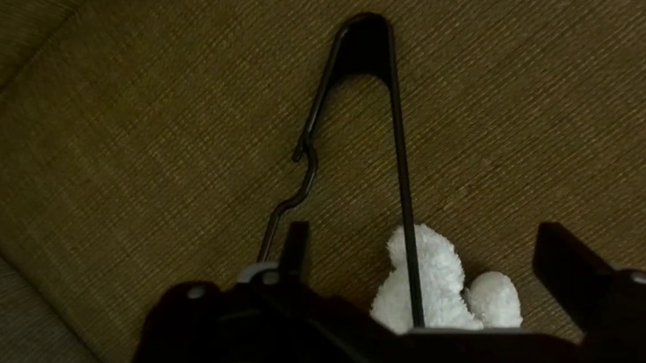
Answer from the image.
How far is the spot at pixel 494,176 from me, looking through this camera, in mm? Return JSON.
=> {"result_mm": 281}
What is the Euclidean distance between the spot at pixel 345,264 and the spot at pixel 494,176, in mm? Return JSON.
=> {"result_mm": 122}
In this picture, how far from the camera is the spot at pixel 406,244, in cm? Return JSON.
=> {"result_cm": 23.9}
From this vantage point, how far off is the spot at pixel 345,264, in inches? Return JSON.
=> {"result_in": 12.0}
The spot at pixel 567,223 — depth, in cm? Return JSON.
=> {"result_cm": 27.5}
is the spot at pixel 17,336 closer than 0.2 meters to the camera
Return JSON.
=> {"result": false}
